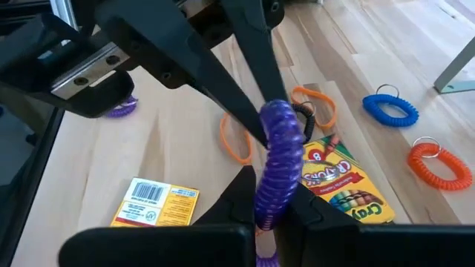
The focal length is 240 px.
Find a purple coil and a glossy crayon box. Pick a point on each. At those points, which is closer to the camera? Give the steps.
Purple coil: pixel (279, 182), depth ≈ 7.0 cm
Glossy crayon box: pixel (350, 192), depth ≈ 22.5 cm
Comparison: 7.0 < 22.5
Answer: purple coil
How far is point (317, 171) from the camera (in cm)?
23.8
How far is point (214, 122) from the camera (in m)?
0.292
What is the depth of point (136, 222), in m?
0.217
